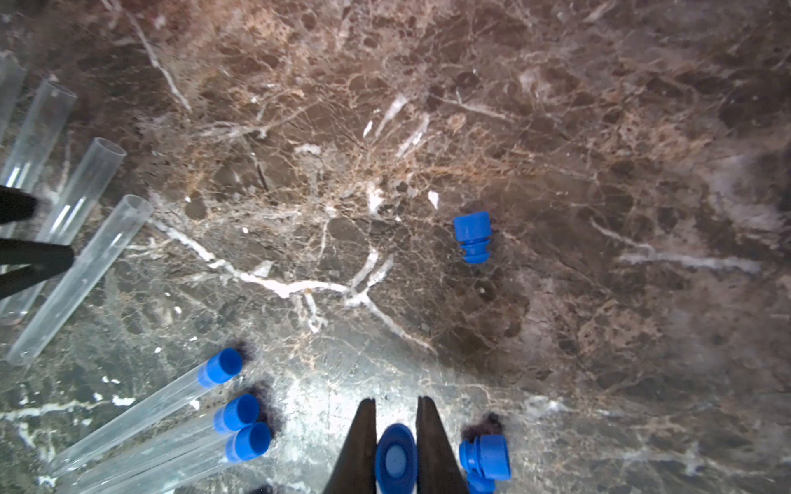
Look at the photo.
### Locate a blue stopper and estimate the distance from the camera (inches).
column 396, row 457, 3.0 in

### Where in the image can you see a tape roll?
I can't find the tape roll in this picture.

